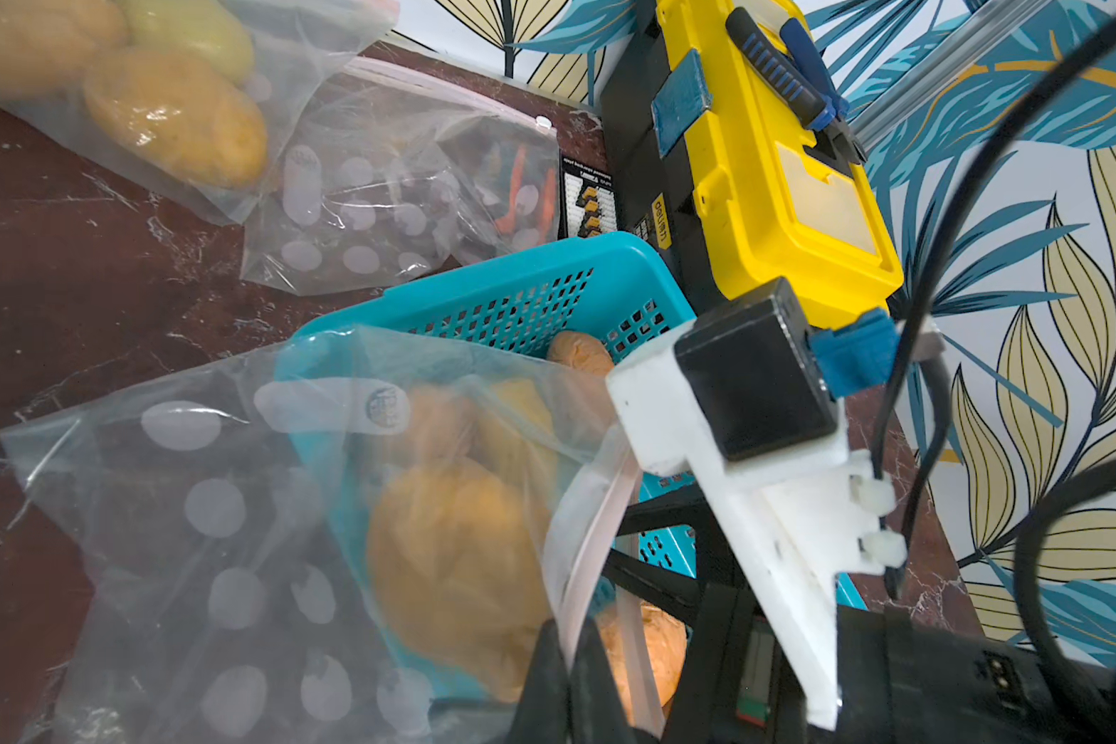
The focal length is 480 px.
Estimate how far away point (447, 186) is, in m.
0.411
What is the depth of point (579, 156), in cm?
52.6
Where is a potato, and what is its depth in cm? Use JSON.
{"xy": [167, 107], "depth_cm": 27.4}
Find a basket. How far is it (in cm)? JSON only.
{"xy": [599, 288], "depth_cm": 36.2}
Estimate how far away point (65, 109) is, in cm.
27.1
